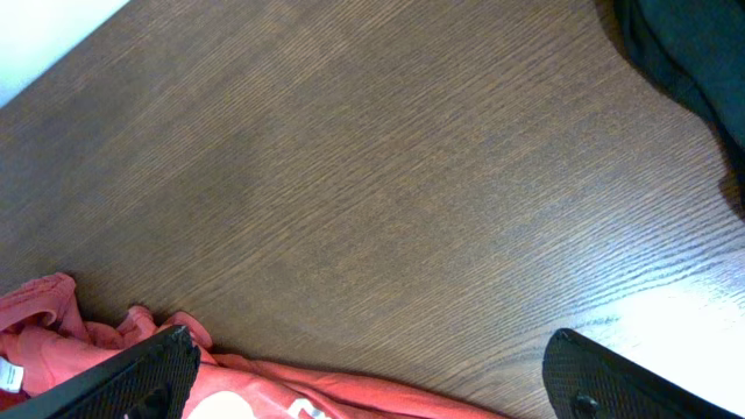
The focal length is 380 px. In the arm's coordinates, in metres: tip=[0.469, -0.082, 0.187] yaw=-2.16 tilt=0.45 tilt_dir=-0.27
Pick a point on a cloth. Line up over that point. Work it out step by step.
Cloth: pixel (55, 343)
Going straight down, the gripper lands at: (408, 254)
Gap right in the image ~ -0.265 m
Gap up in the image ~ -0.071 m
Image right, in the arm's axes = (cos(yaw), sin(yaw)) = (cos(-2.16), sin(-2.16)) = (-0.556, -0.831)
Image up, in the arm's axes = (-sin(yaw), cos(yaw)) = (0.831, -0.556)
Move = gap right * image right + gap up * image up = -0.265 * (-0.556, -0.831) + (-0.071) * (0.831, -0.556) = (0.088, 0.260) m
Goal = tip + move = (0.469, -0.082) + (0.088, 0.260) = (0.557, 0.178) m
Length of the move = sqrt(0.088**2 + 0.260**2) = 0.274 m
Lined up already (within 0.02 m)? 0.274 >= 0.02, so no
